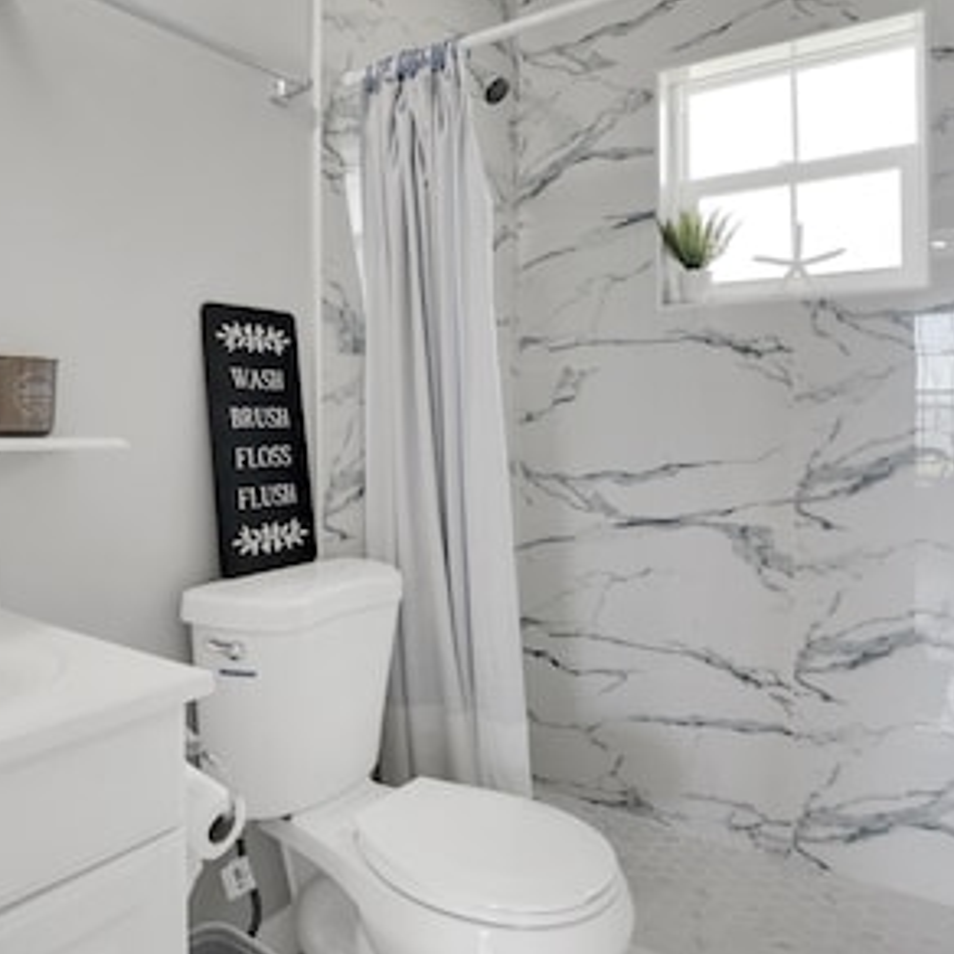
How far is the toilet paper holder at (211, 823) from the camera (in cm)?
110.4
